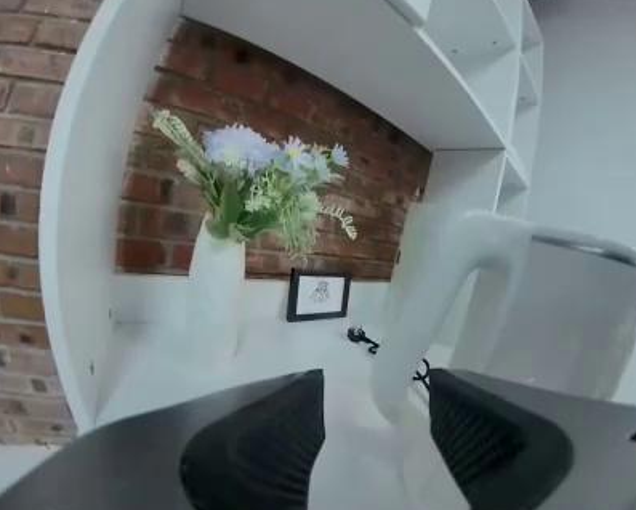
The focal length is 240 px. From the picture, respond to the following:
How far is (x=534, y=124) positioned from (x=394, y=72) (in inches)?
26.89

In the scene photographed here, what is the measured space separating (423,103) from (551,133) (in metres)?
0.934

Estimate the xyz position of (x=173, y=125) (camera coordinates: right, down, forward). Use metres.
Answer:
(-0.182, -0.152, 0.266)

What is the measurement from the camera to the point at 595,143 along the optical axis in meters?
0.563

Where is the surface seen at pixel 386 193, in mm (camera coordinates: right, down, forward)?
(211, -195, 718)

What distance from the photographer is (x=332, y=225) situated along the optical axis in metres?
0.651

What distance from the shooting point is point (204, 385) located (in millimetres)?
297

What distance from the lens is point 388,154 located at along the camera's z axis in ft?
2.229

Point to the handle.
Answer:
(434,279)

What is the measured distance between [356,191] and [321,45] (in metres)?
0.385

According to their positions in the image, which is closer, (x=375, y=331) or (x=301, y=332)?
(x=301, y=332)

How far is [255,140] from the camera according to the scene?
252 mm

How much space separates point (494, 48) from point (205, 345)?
0.971 meters

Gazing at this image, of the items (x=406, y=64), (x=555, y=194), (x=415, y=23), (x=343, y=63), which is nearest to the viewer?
(x=415, y=23)

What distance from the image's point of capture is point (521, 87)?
1.748 ft

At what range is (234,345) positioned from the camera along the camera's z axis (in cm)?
35.4

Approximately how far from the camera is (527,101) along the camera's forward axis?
0.577 meters

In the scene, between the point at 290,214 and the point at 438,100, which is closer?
the point at 290,214
